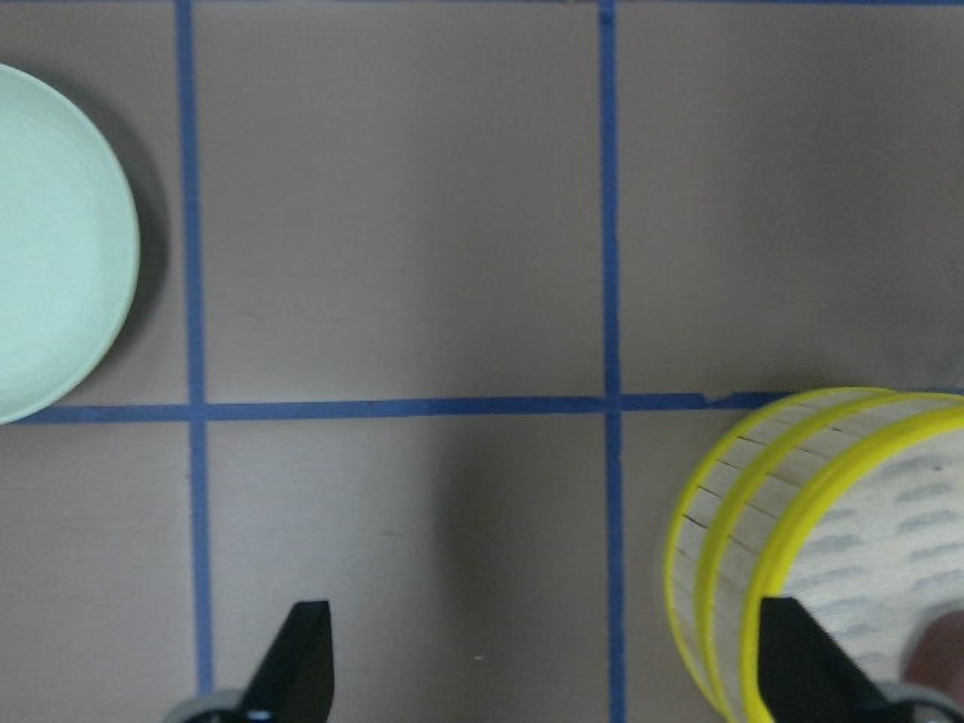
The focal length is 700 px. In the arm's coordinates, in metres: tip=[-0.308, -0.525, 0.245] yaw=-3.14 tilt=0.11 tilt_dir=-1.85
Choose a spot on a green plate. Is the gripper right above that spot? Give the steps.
Green plate: at (68, 217)
Where the gripper would land: (495, 459)
Error right in the picture ≈ -0.244 m
Error up in the picture ≈ 0.143 m
Picture right, in the arm's axes = (cos(yaw), sin(yaw)) = (cos(-3.14), sin(-3.14)) = (-1.000, -0.002)
Picture up, in the arm's axes = (-sin(yaw), cos(yaw)) = (0.002, -1.000)
Move = error right · picture right + error up · picture up = -0.244 · (-1.000, -0.002) + 0.143 · (0.002, -1.000) = (0.244, -0.143) m
Target = tip + move = (-0.308, -0.525) + (0.244, -0.143) = (-0.064, -0.668) m
Distance to move = √(0.244² + (-0.143)²) = 0.283 m
Lined up (within 0.02 m)? 0.283 ≥ 0.02, so no
